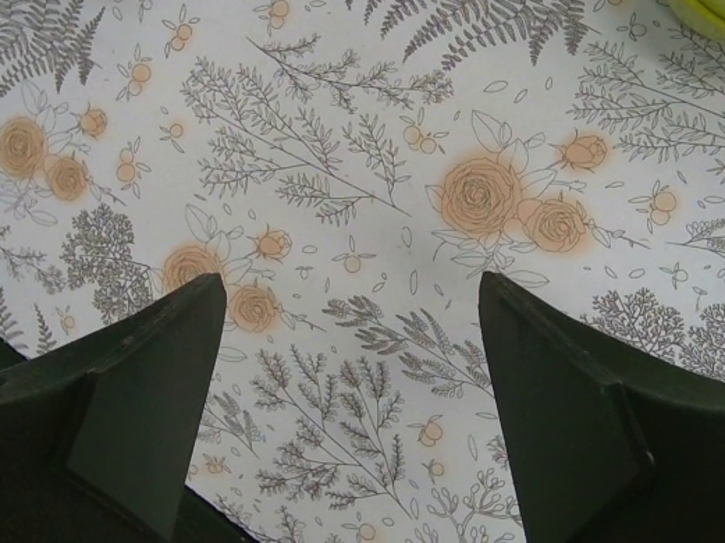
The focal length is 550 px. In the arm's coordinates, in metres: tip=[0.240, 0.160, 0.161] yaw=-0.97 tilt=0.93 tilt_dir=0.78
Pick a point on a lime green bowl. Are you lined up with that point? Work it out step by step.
Lime green bowl: pixel (690, 10)
Spot straight below the gripper: (416, 259)
Gap right in the picture ≈ 0.120 m
Gap up in the picture ≈ 0.106 m
Picture right, in the arm's axes = (cos(yaw), sin(yaw)) = (cos(-0.97), sin(-0.97)) = (0.565, -0.825)
Picture up, in the arm's axes = (-sin(yaw), cos(yaw)) = (0.825, 0.565)
Move = gap right × picture right + gap up × picture up = 0.120 × (0.565, -0.825) + 0.106 × (0.825, 0.565) = (0.155, -0.039) m
Target = tip + move = (0.240, 0.160) + (0.155, -0.039) = (0.395, 0.121) m
Distance to move = √(0.155² + (-0.039)²) = 0.160 m
Lined up (within 0.02 m)? 0.160 ≥ 0.02, so no
